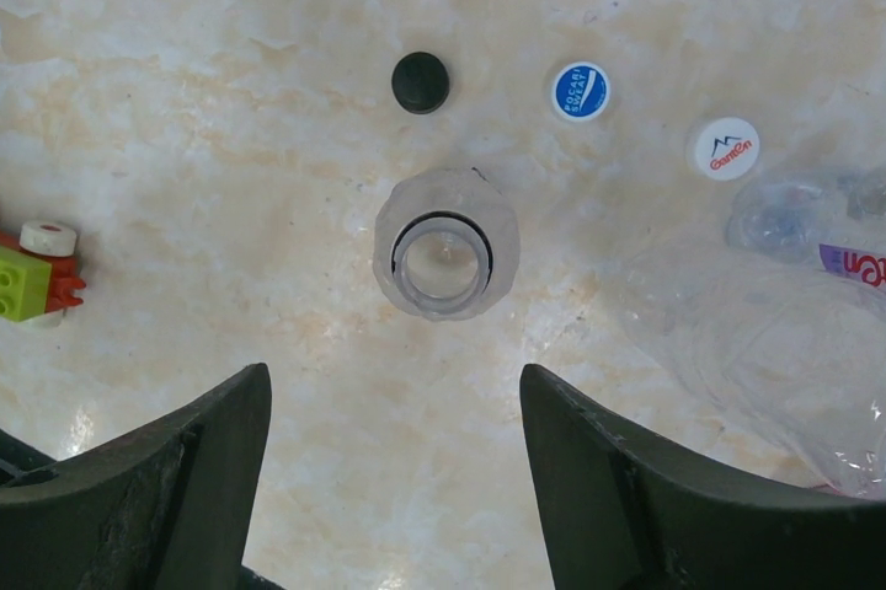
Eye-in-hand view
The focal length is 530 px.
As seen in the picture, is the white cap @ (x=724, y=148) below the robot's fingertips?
No.

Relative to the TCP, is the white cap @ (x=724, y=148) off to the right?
Yes.

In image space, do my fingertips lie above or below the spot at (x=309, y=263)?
Below.

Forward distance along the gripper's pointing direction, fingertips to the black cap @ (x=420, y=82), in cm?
18.1 cm.

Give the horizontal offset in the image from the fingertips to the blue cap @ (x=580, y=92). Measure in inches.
3.5 in to the right.

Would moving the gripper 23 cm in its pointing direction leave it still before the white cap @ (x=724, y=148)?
No.

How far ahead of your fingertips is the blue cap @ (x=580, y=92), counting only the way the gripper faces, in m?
0.168 m.

